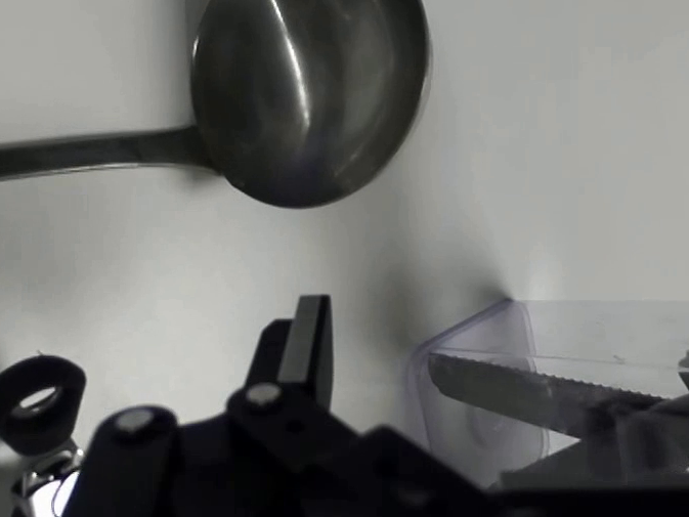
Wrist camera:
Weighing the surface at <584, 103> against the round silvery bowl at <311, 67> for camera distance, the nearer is the round silvery bowl at <311, 67>.
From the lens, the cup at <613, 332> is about 31 cm away.
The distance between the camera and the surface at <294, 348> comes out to 14 cm.
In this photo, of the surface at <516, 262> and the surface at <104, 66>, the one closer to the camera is the surface at <104, 66>.
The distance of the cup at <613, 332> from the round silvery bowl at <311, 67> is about 18 cm.
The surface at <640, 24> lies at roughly 49 cm from the camera.
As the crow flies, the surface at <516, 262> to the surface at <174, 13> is 22 cm.
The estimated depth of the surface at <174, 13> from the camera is 24 cm.
